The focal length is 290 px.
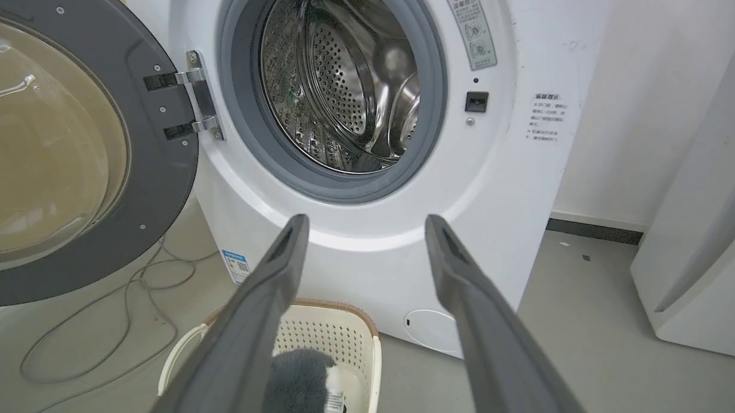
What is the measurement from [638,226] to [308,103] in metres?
0.924

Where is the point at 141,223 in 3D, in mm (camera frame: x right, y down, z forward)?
(-358, 26, 451)

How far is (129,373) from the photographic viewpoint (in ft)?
1.829

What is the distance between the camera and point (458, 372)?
535mm

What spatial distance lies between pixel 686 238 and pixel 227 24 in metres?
0.823

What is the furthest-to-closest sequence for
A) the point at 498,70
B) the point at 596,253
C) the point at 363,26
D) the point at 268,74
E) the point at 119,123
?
the point at 596,253, the point at 363,26, the point at 268,74, the point at 119,123, the point at 498,70

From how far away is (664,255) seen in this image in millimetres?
560

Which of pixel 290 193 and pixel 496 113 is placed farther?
pixel 290 193

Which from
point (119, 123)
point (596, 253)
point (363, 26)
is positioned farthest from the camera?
point (596, 253)

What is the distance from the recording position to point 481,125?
0.327 metres

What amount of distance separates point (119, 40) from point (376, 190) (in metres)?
0.381

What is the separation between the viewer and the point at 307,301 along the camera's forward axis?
50.4cm

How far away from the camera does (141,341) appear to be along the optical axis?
2.038 ft

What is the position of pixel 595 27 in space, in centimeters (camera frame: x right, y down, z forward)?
(18.8, -14.8, 23.6)

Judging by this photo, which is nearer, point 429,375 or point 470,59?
point 470,59

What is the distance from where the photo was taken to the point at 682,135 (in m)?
0.623

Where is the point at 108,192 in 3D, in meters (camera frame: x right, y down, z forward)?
(-0.368, -0.020, 0.400)

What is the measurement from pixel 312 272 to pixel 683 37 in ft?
2.829

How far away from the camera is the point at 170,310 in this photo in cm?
69.4

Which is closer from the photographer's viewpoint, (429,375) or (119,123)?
(119,123)

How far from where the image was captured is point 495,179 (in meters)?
0.335

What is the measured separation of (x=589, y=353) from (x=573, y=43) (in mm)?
575

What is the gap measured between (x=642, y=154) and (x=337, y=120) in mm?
743
